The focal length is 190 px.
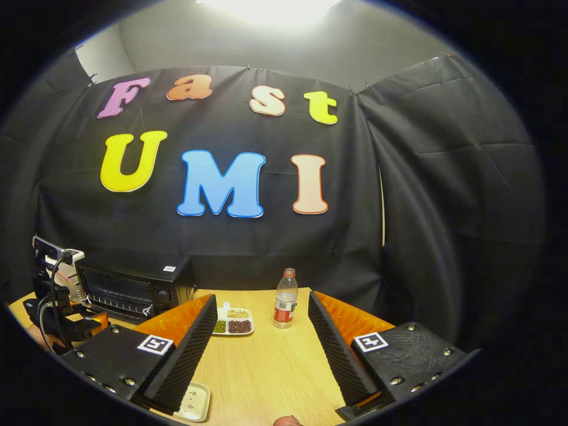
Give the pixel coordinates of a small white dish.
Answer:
[194,401]

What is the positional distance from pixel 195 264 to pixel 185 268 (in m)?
0.160

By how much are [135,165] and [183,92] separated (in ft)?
1.535

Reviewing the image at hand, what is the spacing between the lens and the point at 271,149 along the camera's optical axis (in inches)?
28.95

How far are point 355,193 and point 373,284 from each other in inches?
20.20

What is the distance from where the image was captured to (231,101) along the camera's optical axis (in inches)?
27.45

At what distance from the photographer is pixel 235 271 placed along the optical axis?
0.683m

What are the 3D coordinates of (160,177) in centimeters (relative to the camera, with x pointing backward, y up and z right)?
(-59.6, 15.7, -46.2)

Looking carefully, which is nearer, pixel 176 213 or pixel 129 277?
pixel 129 277

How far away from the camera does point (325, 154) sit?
813 millimetres

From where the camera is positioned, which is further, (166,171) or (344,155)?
(344,155)

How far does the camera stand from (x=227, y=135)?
2.236 ft

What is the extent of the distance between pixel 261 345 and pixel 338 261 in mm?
560

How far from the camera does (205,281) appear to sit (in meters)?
0.649

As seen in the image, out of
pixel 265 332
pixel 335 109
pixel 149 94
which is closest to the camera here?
pixel 265 332

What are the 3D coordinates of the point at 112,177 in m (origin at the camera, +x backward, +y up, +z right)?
(-0.523, 0.177, -0.694)

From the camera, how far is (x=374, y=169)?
85.0cm

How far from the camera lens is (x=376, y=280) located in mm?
812
